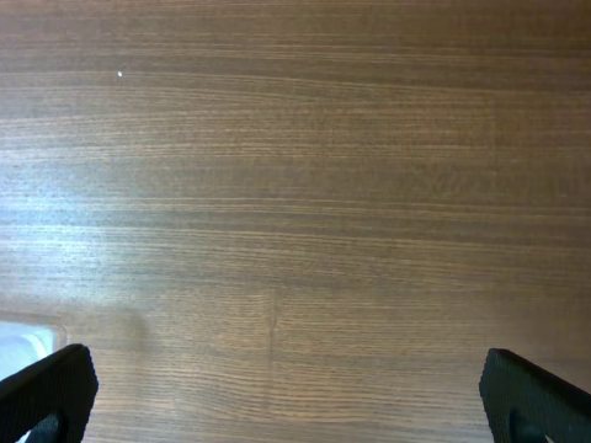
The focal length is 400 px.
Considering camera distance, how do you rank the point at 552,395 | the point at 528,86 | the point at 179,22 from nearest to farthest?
the point at 552,395 → the point at 528,86 → the point at 179,22

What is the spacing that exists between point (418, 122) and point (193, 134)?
17.8 cm

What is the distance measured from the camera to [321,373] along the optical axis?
0.31 metres

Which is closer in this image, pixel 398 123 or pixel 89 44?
pixel 398 123

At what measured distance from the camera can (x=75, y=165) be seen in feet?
1.08

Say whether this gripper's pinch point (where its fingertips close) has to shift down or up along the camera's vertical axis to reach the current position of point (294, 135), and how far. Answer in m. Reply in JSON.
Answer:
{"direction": "up", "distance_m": 0.102}

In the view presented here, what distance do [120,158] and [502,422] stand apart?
32.1 centimetres

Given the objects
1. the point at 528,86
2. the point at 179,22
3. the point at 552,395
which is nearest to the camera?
the point at 552,395

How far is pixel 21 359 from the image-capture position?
0.32 metres

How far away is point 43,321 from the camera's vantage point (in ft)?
1.07

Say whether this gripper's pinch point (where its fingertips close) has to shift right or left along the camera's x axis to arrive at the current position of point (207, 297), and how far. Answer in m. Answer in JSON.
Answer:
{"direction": "left", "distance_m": 0.068}

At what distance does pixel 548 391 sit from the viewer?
7.2cm

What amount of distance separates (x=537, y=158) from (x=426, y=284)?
0.13 metres

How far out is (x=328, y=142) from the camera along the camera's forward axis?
314mm

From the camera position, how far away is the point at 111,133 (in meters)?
0.33

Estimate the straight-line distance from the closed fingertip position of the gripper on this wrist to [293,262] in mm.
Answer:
217

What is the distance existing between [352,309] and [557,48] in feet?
0.83

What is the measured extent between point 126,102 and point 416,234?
0.26 meters

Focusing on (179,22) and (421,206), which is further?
(179,22)

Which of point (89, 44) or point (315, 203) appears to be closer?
point (315, 203)

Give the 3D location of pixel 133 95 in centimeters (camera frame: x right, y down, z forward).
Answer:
(-13.5, -10.5, 32.9)

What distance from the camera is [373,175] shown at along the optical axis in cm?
31.0

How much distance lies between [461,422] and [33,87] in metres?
0.44

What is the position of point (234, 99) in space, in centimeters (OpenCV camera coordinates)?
(-4.9, -9.9, 32.2)

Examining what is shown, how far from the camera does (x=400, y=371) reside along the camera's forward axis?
301 millimetres

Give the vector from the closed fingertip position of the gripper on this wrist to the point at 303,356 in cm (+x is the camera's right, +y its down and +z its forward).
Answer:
(0.8, 6.9, 21.2)

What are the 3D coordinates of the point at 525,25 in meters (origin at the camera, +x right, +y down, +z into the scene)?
(0.177, -0.152, 0.307)
